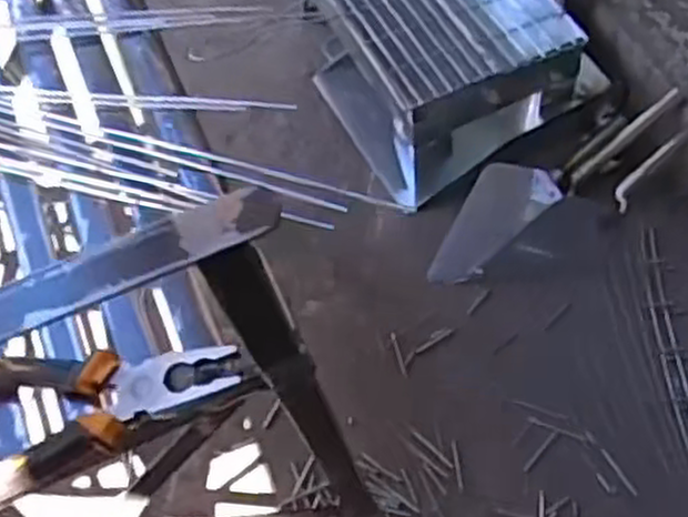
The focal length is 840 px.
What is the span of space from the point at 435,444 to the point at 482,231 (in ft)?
0.800

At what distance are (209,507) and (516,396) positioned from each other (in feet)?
1.094

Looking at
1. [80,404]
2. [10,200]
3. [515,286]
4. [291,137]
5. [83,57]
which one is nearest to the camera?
[80,404]

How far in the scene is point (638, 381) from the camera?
87.6cm

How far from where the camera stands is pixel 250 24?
3.756 feet

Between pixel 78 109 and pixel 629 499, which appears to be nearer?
pixel 78 109

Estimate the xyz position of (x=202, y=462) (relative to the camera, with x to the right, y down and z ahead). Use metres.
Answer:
(-0.148, 0.214, 0.901)

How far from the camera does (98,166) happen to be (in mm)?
561

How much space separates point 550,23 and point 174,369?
66.1 cm

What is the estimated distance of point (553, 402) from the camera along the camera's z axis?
0.868m

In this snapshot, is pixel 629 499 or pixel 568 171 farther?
pixel 568 171

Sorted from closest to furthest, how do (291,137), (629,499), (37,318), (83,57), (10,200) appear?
1. (37,318)
2. (10,200)
3. (83,57)
4. (629,499)
5. (291,137)

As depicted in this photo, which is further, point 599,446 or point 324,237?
point 324,237

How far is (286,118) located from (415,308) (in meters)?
0.333

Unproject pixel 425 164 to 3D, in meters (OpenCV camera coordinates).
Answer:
(0.096, -0.110, 0.984)

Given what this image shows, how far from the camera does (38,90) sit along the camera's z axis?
603 millimetres

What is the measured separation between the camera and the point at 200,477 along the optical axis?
0.891 meters

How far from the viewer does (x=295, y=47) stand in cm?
115.9

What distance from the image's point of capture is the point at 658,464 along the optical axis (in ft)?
2.742

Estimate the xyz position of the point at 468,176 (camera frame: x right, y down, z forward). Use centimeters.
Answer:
(15.2, -9.9, 101.3)

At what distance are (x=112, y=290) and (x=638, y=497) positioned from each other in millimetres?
662

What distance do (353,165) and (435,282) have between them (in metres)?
0.211

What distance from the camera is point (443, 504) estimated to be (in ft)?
2.762
